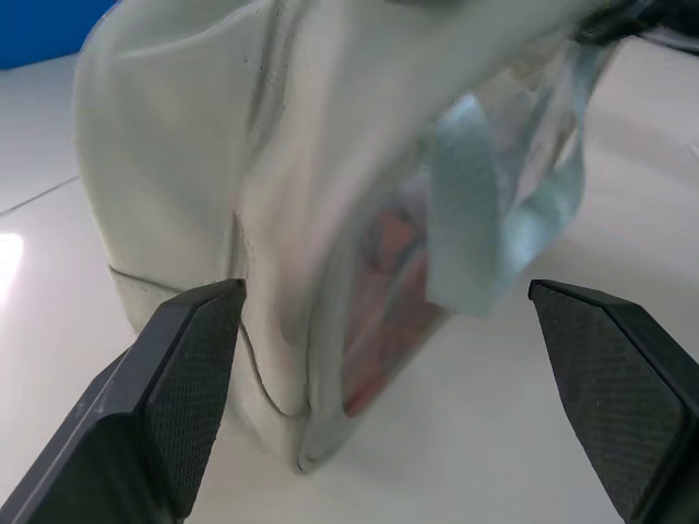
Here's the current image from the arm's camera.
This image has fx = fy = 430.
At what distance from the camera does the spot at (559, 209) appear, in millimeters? It's about 222mm away.
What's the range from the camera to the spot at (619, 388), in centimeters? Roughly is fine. It's 7cm away.
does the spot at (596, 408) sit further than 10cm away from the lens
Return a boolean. false
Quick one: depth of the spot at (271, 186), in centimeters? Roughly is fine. It's about 10cm away.
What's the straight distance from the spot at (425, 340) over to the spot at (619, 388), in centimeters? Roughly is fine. It comes to 14cm.
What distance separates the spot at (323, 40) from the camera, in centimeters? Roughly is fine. It's roughly 9cm from the lens.
